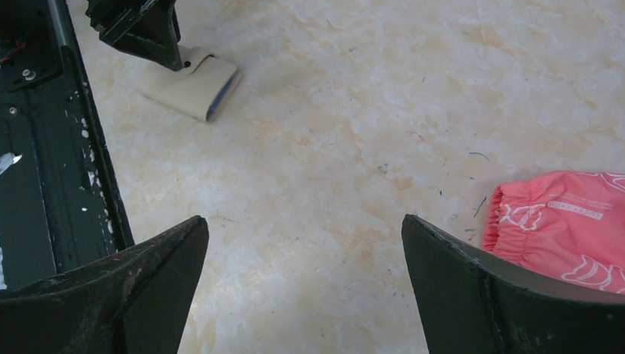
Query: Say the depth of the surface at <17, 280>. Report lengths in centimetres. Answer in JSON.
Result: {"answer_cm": 33.0}
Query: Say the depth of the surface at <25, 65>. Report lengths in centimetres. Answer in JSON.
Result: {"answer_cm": 41.7}
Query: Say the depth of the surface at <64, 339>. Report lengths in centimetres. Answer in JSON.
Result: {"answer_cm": 6.1}
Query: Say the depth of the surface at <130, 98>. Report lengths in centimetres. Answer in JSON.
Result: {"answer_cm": 39.8}
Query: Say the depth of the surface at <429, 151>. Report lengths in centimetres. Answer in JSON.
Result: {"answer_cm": 34.0}
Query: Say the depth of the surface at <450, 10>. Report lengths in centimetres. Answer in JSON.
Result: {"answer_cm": 39.5}
